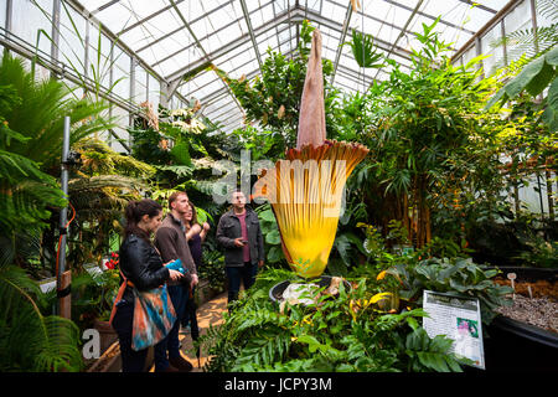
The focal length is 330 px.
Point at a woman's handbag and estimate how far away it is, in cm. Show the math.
Position in the image: (148, 315)
Endpoints: (120, 272), (155, 344)
Span in the image = √((155 - 120)² + (344 - 272)²) = 80 px
Real span ≈ 76.7 cm
Distance from the camera = focal length · real span / span in the image = 330 · 76.7 / 80 = 316.4 cm
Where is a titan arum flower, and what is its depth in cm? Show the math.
Position in the image: (309, 181)
Endpoints: (301, 276), (319, 32)
Span in the image = √((319 - 301)² + (276 - 32)²) = 245 px
Real span ≈ 195.8 cm
Distance from the camera = focal length · real span / span in the image = 330 · 195.8 / 245 = 263.7 cm
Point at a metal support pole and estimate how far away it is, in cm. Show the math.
Position in the image: (63, 235)
Endpoints: (63, 316), (66, 118)
Span in the image = √((66 - 63)² + (316 - 118)²) = 198 px
Real span ≈ 165.8 cm
Distance from the camera = focal length · real span / span in the image = 330 · 165.8 / 198 = 276.3 cm
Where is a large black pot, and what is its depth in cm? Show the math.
Position in the image: (283, 285)
Endpoints: (269, 292), (346, 281)
Span in the image = √((346 - 269)² + (292 - 281)²) = 78 px
Real span ≈ 64.7 cm
Distance from the camera = focal length · real span / span in the image = 330 · 64.7 / 78 = 273.7 cm
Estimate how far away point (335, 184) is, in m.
2.677
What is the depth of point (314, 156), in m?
2.517
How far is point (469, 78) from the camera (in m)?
3.314
